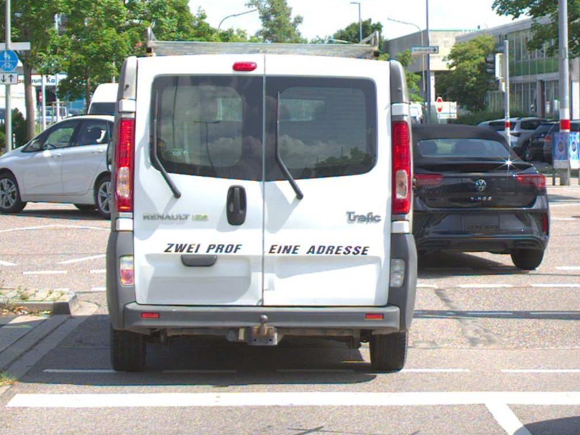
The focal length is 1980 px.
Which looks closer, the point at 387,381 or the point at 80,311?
the point at 387,381

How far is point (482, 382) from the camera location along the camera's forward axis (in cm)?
1181

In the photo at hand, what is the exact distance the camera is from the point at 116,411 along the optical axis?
35.2 feet

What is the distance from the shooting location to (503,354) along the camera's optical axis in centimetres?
1334

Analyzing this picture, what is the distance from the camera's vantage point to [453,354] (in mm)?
13400

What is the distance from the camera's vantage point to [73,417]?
34.1 feet

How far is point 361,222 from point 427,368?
1.51 m

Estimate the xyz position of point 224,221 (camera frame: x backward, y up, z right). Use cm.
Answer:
(-1128, -2, -37)

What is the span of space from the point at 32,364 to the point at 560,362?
11.2 ft

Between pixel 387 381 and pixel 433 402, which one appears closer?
pixel 433 402

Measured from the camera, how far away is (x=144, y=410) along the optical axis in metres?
10.7

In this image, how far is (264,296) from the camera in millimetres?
11320

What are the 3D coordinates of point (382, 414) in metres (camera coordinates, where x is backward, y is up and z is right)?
(-10.62, -1.05, 0.50)

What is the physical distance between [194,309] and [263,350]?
1.51 ft

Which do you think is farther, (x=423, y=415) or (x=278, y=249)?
(x=278, y=249)

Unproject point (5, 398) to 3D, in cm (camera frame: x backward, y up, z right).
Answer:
(-1111, -101, -159)

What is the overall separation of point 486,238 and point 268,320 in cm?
883

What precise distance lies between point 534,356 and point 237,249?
2.96 meters

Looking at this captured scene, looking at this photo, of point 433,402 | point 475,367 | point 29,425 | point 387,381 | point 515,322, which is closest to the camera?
point 29,425

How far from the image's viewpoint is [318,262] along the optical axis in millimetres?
11307

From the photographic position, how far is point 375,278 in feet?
37.3

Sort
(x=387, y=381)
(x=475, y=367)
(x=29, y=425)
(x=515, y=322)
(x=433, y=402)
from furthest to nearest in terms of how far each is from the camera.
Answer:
(x=515, y=322)
(x=475, y=367)
(x=387, y=381)
(x=433, y=402)
(x=29, y=425)

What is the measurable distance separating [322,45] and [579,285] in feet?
26.7
